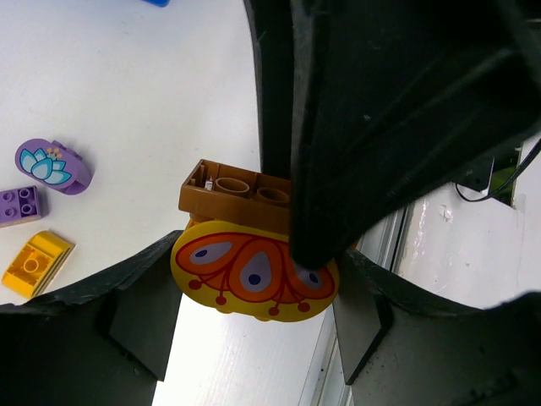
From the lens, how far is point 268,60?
0.121 meters

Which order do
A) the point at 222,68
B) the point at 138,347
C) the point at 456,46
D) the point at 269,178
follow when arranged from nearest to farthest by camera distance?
the point at 456,46 → the point at 138,347 → the point at 269,178 → the point at 222,68

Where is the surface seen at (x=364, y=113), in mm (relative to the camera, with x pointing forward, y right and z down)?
(72, 20, -20)

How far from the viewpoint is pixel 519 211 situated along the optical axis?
0.413m

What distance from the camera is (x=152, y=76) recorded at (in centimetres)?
38.2

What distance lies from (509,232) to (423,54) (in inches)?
17.00

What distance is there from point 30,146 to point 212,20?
0.822 ft

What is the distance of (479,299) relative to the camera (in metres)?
0.383

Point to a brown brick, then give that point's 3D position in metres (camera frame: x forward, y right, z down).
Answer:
(229, 190), at (0.122, -0.015, -0.006)

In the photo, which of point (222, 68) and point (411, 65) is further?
point (222, 68)

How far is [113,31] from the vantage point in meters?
0.386

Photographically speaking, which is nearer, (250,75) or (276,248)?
(276,248)

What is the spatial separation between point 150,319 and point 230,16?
40.9cm

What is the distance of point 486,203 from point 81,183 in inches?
18.35

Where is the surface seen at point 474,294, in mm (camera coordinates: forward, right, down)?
(382, 238, 103)

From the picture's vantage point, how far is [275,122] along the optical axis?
5.18 inches

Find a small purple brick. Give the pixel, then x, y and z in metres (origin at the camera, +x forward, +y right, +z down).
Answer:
[19, 205], at (0.322, -0.247, 0.000)

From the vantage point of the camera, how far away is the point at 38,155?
32.0 centimetres

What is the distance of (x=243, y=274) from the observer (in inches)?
4.88

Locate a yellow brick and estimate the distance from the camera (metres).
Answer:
[36,265], 0.314 metres
